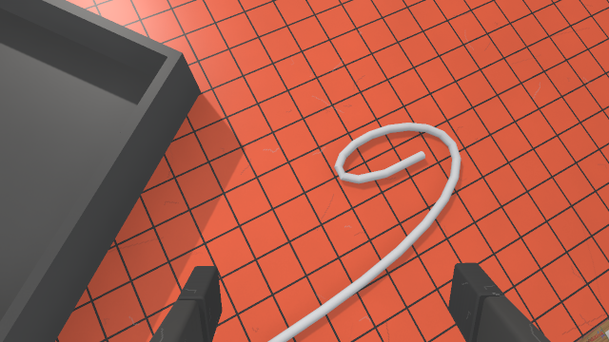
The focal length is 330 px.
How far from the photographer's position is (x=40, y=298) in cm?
13.8

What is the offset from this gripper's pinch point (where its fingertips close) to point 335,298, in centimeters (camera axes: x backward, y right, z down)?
(-6.4, 0.6, 2.9)

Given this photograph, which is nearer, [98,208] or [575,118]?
[98,208]

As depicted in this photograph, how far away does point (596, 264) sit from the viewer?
0.199 meters

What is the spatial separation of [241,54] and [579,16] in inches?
9.77

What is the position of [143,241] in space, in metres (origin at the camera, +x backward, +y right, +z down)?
(-0.179, -0.088, 0.039)

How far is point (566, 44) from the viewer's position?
23.4 centimetres

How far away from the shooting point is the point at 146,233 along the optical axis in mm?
181

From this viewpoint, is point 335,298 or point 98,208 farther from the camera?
point 335,298

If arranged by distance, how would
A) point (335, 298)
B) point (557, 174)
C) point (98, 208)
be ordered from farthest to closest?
1. point (557, 174)
2. point (335, 298)
3. point (98, 208)

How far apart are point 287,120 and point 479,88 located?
131 mm

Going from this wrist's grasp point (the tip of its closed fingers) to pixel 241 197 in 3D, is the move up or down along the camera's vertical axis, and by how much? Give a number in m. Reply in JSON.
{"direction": "up", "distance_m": 0.025}

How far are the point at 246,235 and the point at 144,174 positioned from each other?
0.214ft

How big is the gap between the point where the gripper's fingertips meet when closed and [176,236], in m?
0.107

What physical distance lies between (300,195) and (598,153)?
0.200m

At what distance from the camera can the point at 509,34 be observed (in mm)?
232

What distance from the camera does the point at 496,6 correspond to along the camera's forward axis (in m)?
0.237

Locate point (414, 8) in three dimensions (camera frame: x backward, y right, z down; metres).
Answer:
(-0.230, 0.077, -0.115)

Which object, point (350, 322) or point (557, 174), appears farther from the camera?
point (557, 174)

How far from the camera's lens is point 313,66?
8.37 inches

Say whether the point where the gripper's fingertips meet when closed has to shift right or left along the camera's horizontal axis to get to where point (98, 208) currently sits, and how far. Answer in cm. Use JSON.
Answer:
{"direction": "left", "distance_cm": 10.6}

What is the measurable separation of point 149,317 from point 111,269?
0.033m

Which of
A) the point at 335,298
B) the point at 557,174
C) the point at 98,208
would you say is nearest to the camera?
the point at 98,208

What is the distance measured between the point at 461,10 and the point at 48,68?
10.69 inches

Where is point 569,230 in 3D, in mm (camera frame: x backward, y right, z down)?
(-203, 164, 37)

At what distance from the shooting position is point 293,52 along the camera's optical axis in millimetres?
214

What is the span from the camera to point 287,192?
193 mm
